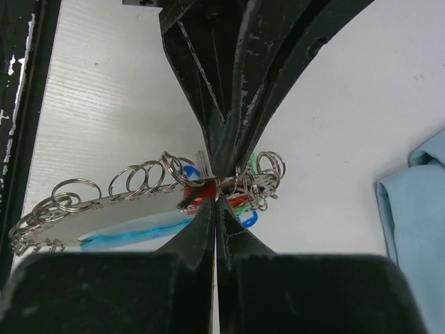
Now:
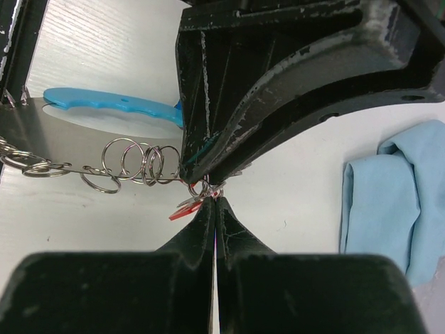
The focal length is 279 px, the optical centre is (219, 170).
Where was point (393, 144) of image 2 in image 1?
[424, 153]
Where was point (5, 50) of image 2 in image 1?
[11, 133]
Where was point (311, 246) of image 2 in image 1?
hidden
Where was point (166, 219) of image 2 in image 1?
hidden
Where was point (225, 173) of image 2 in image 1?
moved
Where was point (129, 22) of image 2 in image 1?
[124, 84]
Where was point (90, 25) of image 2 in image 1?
[88, 94]
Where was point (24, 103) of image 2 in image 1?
hidden
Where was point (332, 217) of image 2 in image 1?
[375, 244]
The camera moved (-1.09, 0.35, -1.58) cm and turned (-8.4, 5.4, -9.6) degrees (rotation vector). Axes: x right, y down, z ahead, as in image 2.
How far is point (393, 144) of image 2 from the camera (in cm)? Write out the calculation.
In image 1: (424, 153)
Lens distortion: small
Corrected for the turn = (424, 153) rotated by (8.4, -5.4, 9.6) degrees = (391, 145)
Parallax in x = 391 - 393 = -2 px, too small to triangulate
Depth by eye ≈ 40.7 cm
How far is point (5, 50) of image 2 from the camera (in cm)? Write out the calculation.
In image 1: (11, 133)
Lens distortion: small
Corrected for the turn = (11, 133) rotated by (8.4, -5.4, 9.6) degrees = (-29, 44)
Parallax in x = -29 - 5 = -34 px
Pixels from centre = -29 - 219 = -248 px
Depth = (focal length × move right - pixels from centre × move ahead) / parallax = (279 × (-1.09) - (-248) × (-1.58)) / (-34) = (-304.11 - 391.84) / (-34) = -695.95 / (-34) = 20.5 cm
